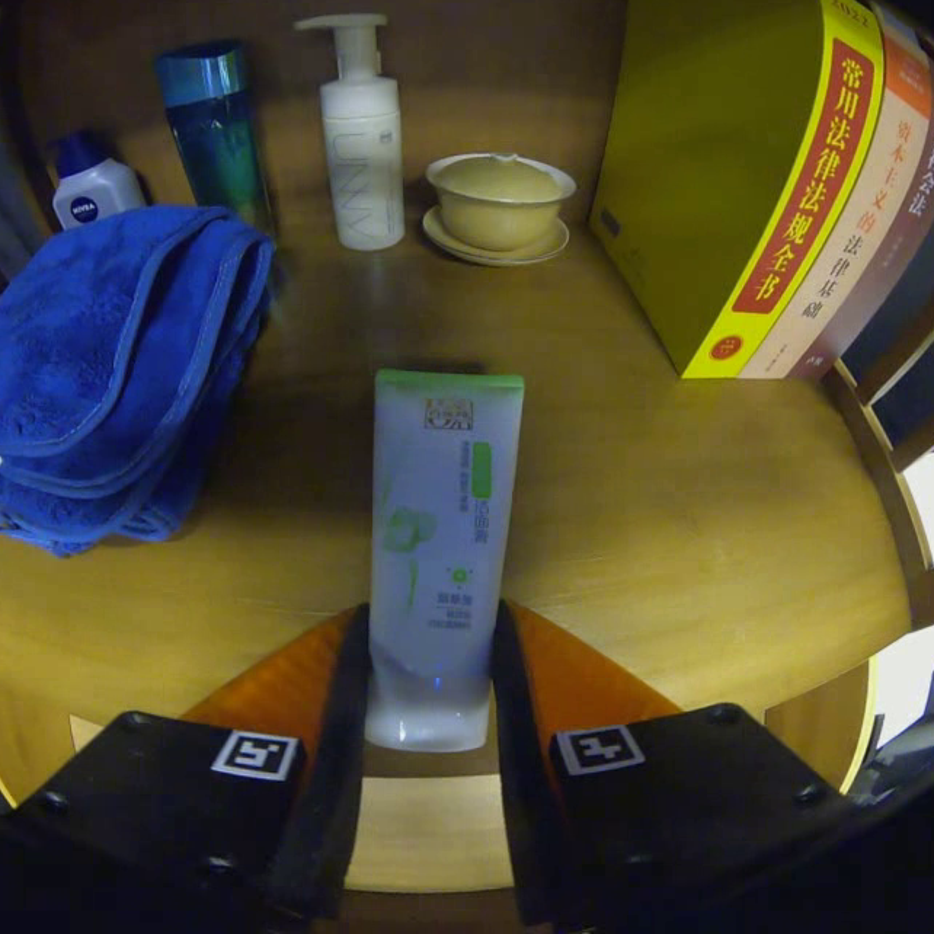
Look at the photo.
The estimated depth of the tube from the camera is 5 inches.
